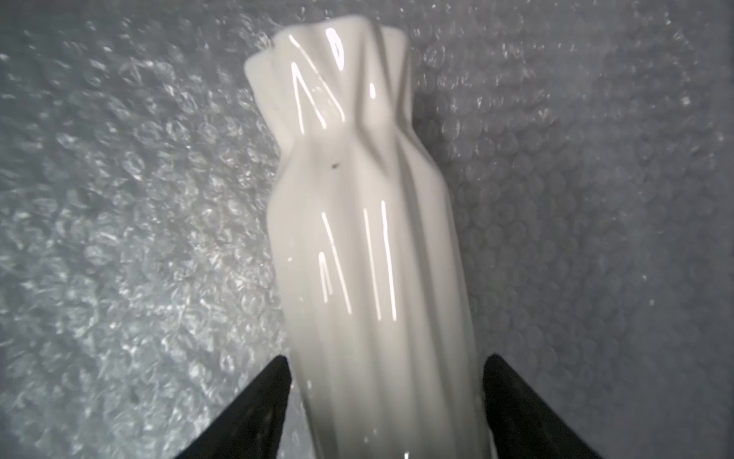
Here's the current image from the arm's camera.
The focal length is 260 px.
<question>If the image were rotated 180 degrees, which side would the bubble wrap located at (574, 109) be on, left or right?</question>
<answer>left</answer>
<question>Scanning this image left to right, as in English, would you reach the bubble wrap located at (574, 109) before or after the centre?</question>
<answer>after</answer>
